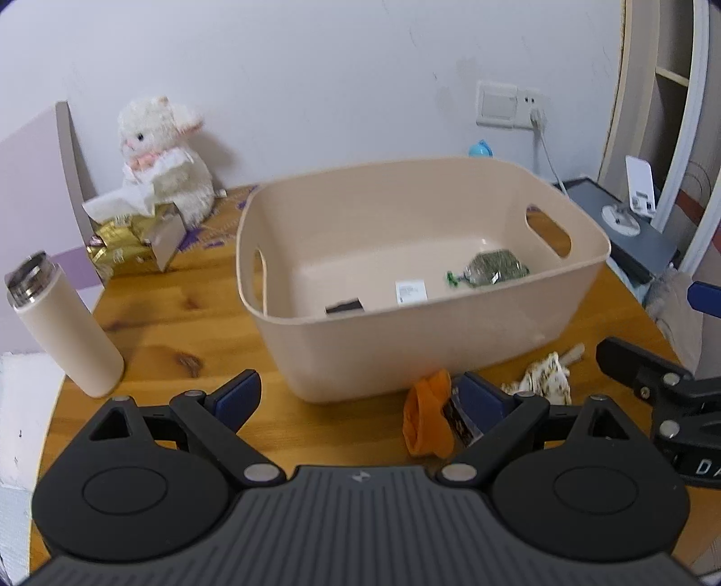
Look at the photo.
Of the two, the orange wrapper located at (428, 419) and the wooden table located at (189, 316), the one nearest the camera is the orange wrapper.
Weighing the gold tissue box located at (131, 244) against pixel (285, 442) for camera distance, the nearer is pixel (285, 442).
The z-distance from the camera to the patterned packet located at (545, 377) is 0.244m.
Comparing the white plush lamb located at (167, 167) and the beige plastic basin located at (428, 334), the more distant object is the white plush lamb.
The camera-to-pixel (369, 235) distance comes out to 0.386m.
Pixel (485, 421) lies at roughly 0.114m from the camera.
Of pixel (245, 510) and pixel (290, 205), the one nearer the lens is pixel (245, 510).
